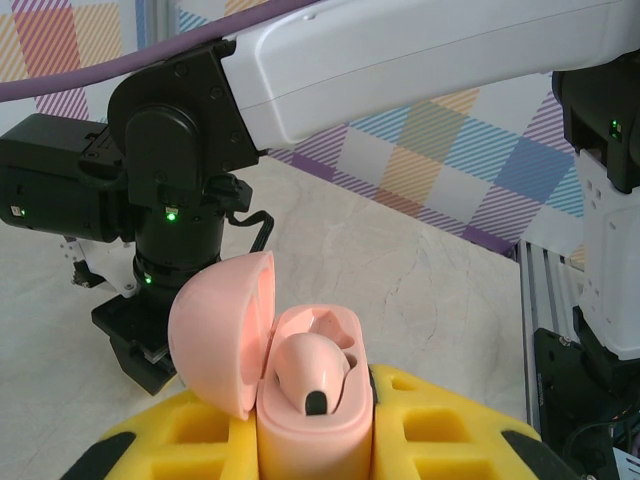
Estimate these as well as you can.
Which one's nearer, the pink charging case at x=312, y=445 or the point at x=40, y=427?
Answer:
the pink charging case at x=312, y=445
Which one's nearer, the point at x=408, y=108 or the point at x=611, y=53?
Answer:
the point at x=611, y=53
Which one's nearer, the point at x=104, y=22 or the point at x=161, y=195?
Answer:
the point at x=161, y=195
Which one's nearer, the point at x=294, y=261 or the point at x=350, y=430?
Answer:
the point at x=350, y=430
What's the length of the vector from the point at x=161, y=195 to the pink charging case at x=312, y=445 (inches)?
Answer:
roughly 7.0 in
